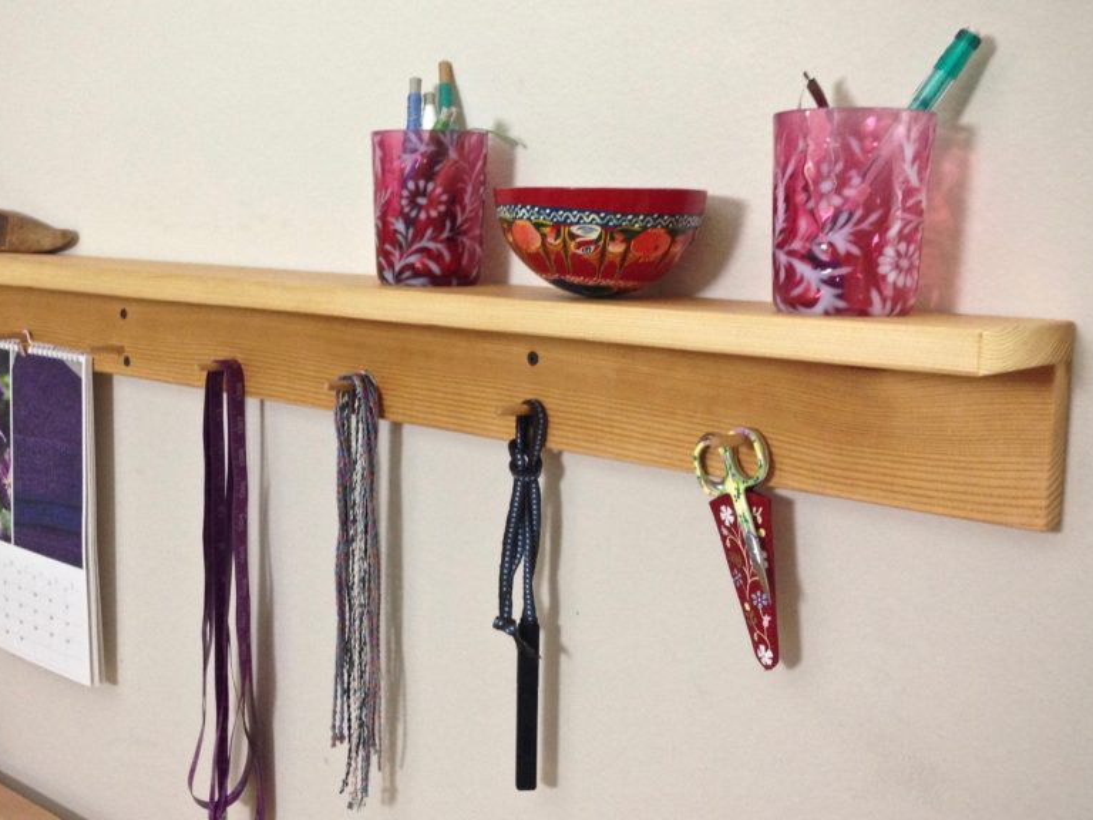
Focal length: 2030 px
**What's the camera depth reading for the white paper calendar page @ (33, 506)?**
The distance from the camera to the white paper calendar page @ (33, 506) is 1.62 m.

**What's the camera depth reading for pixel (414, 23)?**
The distance from the camera to pixel (414, 23) is 1.34 m.

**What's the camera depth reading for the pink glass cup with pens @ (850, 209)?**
The distance from the camera to the pink glass cup with pens @ (850, 209) is 1.12 m.

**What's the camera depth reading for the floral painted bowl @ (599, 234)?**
The distance from the camera to the floral painted bowl @ (599, 234) is 1.17 m.

